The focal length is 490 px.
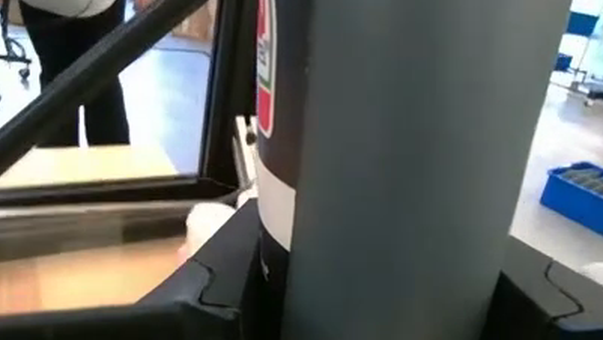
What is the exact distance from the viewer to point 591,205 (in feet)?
8.23

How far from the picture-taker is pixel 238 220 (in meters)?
0.09

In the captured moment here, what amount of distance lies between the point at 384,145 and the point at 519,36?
2.1cm

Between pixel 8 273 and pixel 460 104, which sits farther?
pixel 8 273

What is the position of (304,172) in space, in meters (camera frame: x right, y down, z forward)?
(0.001, 0.000, 0.068)

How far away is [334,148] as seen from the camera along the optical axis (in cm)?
6.4

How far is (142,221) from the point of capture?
0.40 meters

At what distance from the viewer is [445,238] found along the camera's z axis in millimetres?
67

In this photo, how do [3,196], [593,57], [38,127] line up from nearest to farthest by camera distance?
[38,127] → [3,196] → [593,57]

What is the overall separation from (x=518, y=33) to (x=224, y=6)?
12.76 inches

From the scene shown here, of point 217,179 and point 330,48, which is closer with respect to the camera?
point 330,48

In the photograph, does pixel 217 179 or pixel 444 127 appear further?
pixel 217 179

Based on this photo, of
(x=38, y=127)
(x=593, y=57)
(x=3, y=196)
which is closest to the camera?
(x=38, y=127)

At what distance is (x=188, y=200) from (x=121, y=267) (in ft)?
0.28

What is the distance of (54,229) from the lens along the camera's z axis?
36.5cm

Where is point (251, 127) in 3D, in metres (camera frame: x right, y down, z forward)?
(-0.039, -0.034, 0.386)

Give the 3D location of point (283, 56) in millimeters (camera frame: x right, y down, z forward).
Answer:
(-2, -15, 65)

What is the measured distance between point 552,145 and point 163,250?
12.392 feet

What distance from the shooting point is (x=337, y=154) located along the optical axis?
0.212 ft

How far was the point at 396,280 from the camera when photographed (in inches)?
2.69

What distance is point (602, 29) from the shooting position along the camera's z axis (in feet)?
16.66

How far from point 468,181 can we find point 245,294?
3.4 cm

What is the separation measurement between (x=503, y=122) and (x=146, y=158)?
0.48m
